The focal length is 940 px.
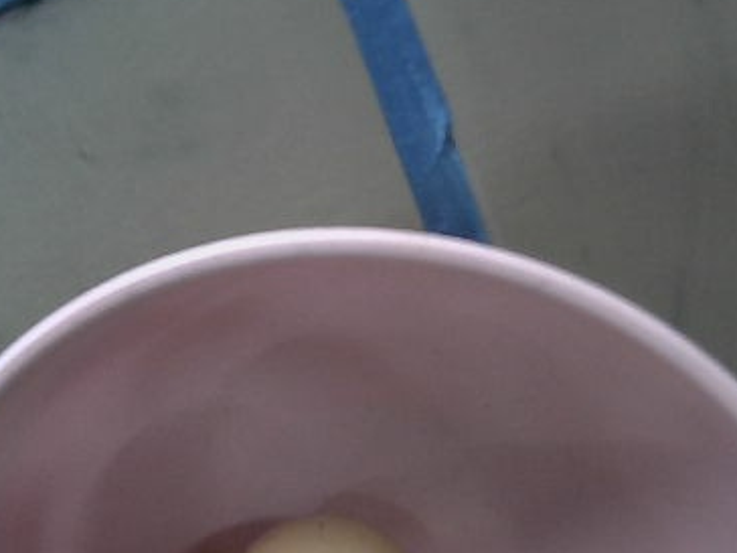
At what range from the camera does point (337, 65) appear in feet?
0.53

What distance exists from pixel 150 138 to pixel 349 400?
5.8 centimetres

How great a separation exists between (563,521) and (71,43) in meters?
0.12

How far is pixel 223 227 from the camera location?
0.552 feet

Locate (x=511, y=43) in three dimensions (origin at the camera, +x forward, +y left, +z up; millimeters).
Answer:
(158, -24, 38)

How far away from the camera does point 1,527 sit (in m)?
0.14

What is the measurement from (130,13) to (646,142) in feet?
0.30

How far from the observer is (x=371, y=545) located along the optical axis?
15.5 cm

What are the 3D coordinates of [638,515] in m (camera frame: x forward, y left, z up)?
(0.151, -0.044, -0.039)

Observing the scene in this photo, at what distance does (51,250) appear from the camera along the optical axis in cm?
17.2

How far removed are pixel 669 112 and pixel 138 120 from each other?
3.57 inches

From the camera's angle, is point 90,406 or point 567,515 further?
point 567,515

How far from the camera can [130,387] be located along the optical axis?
150mm

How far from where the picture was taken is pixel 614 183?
161 millimetres

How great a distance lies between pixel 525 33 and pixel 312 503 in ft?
0.30

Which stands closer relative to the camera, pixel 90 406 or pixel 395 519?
pixel 90 406

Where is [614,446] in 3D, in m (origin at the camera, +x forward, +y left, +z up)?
(0.147, -0.039, -0.027)

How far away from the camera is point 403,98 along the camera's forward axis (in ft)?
0.53

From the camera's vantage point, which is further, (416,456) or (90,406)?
(416,456)

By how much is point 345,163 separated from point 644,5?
0.181ft

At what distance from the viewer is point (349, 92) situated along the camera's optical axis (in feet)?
0.53
